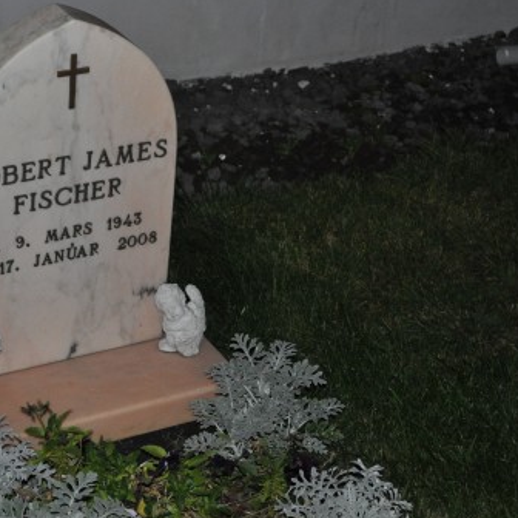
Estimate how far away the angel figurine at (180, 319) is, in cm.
493.4
